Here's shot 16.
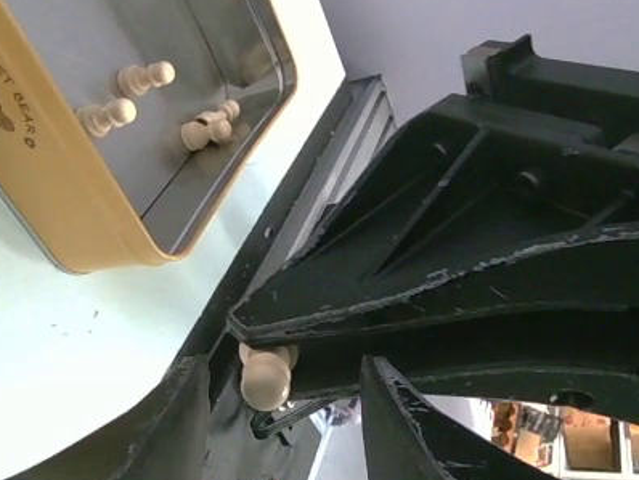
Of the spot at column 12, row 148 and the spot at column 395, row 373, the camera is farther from the spot at column 12, row 148.
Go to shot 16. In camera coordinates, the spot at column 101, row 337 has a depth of 0.285 metres.
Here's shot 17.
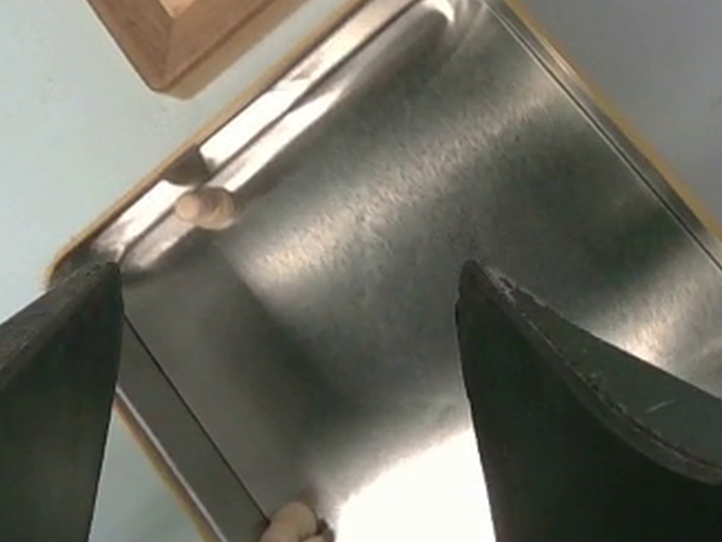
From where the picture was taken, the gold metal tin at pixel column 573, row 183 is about 0.301 metres away.
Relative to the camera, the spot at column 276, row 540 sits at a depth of 0.302 metres.
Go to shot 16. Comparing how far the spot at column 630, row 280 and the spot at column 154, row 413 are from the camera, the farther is the spot at column 630, row 280.
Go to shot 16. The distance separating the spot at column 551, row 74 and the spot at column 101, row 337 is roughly 0.220 metres.
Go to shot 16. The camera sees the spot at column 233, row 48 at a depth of 0.381 metres.
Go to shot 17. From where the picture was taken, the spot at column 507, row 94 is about 0.304 metres away.
